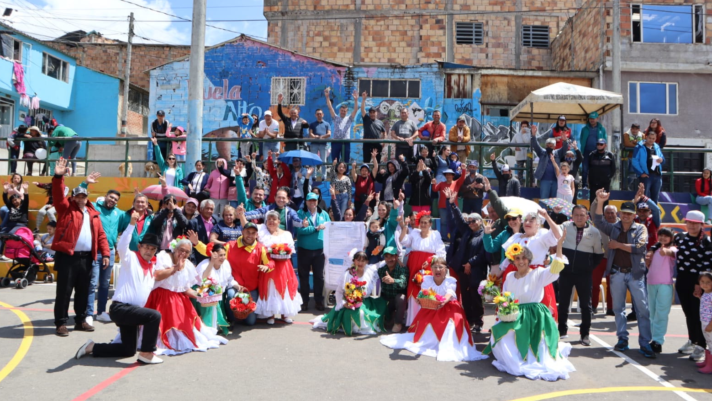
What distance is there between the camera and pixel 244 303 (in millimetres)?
8583

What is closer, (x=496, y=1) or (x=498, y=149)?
(x=498, y=149)

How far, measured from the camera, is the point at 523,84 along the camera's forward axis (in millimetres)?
22722

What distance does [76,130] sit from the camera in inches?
1270

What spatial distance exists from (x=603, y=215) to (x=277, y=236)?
491 cm

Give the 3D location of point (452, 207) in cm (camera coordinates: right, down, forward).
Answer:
(153, 11, 935)

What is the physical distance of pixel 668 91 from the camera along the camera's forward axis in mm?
22229

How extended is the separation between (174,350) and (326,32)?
2294 cm

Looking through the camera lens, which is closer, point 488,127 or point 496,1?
point 488,127

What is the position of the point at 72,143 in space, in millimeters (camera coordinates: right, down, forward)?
(-7291, -1459, 15280)

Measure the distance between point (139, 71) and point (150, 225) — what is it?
88.2 feet

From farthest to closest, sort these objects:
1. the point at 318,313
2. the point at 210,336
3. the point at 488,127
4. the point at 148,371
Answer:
the point at 488,127 > the point at 318,313 > the point at 210,336 > the point at 148,371

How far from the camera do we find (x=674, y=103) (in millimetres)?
22183

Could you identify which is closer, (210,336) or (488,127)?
(210,336)

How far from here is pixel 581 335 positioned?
8101 mm

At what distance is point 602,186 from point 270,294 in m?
7.69

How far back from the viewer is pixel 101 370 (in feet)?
21.3

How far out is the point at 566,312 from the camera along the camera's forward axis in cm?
822

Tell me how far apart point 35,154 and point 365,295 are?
11330 millimetres

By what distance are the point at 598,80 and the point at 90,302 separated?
64.8 ft

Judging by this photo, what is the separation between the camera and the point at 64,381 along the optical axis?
6.12 meters

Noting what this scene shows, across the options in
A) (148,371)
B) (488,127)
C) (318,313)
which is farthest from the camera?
(488,127)

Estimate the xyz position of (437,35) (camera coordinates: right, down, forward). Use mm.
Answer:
(3807, -7696, 27677)
